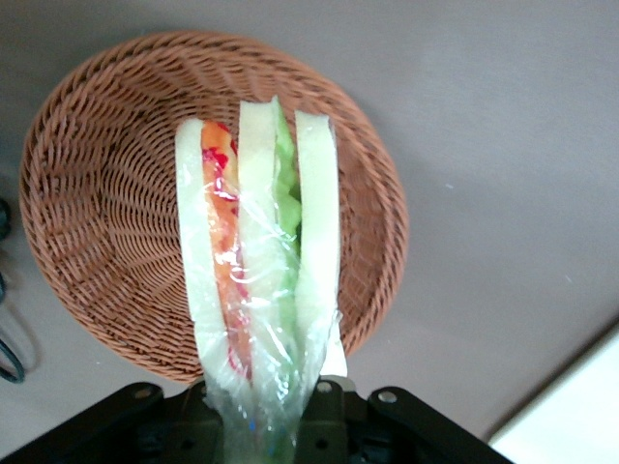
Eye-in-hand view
Out of the reddish-brown wicker basket at (x=107, y=212) and point (x=339, y=391), the one further from the camera is the reddish-brown wicker basket at (x=107, y=212).
Comparing how far point (x=271, y=213) and point (x=54, y=390) are from the camera, the farther is point (x=54, y=390).
Comparing the tray at (x=575, y=425) and the sandwich at (x=256, y=262), the smaller distance from the camera belongs to the sandwich.
The 3D distance between the reddish-brown wicker basket at (x=107, y=212) and the sandwich at (x=256, y=262) comes to 27 centimeters.
The nearer to the camera, of point (x=288, y=90) and point (x=295, y=291), is point (x=295, y=291).
The actual distance between the tray at (x=575, y=425) and point (x=288, y=90) is close to 46 centimeters.
The scene depth at point (x=346, y=263) is 33 centimeters.
